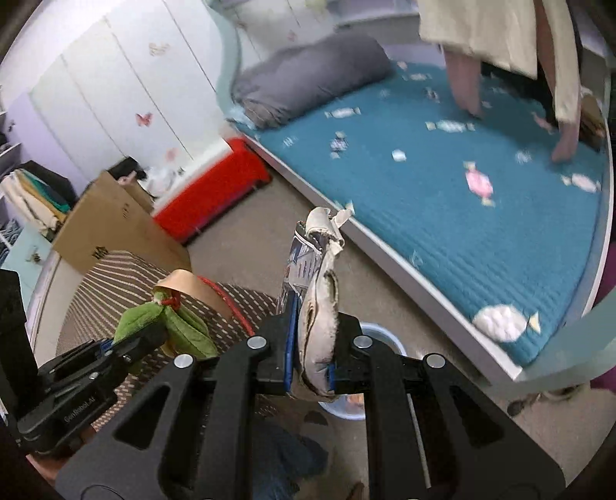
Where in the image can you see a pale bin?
(389, 342)

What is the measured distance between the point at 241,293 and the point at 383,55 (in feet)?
4.677

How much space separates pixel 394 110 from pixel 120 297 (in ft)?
3.468

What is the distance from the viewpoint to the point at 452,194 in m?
0.487

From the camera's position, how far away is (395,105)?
87.0cm

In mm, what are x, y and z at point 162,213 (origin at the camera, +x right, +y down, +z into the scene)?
(-943, -150, 1307)

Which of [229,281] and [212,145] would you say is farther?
[212,145]

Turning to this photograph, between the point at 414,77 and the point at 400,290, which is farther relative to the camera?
the point at 414,77

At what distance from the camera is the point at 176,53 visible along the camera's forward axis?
3.422 feet

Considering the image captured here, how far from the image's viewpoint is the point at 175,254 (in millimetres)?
1319

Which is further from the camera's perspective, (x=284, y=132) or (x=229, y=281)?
(x=229, y=281)

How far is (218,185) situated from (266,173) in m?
0.332

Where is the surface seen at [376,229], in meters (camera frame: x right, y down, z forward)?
(0.155, -0.019, 0.534)

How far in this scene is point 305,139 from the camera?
933 millimetres

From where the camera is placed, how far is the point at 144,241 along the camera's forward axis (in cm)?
104.8

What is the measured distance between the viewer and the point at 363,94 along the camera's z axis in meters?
1.061

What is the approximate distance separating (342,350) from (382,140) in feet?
2.579

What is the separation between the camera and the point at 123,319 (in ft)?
0.407
